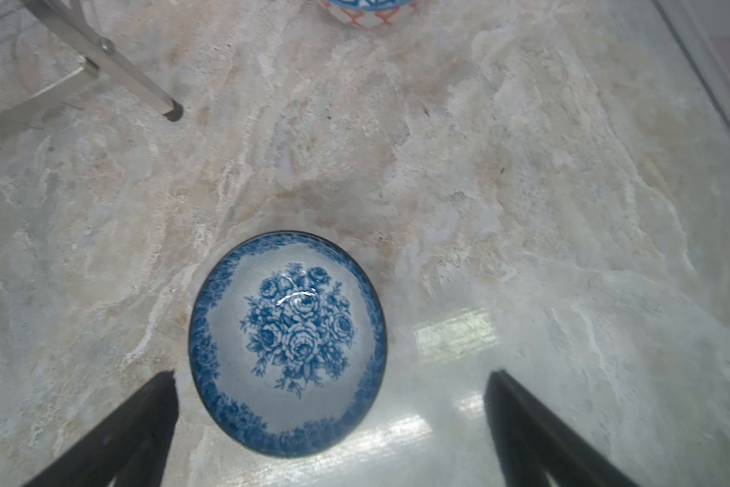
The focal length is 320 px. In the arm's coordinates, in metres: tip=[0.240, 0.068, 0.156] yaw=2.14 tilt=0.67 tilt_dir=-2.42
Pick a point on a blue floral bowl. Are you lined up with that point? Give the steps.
Blue floral bowl: pixel (289, 342)
Going straight down, the gripper lands at: (351, 325)
Error right in the picture ≈ -0.046 m
Error up in the picture ≈ -0.014 m
Picture right, in the arm's axes = (cos(yaw), sin(yaw)) = (cos(2.14), sin(2.14)) = (-0.539, 0.842)
Picture up, in the arm's axes = (-sin(yaw), cos(yaw)) = (-0.842, -0.539)
Move = error right × picture right + error up × picture up = -0.046 × (-0.539, 0.842) + (-0.014) × (-0.842, -0.539) = (0.037, -0.031) m
Target = tip + move = (0.240, 0.068) + (0.037, -0.031) = (0.277, 0.037) m
Length of the move = √(0.037² + (-0.031)²) = 0.048 m
Lined up (within 0.02 m)? 0.048 ≥ 0.02, so no
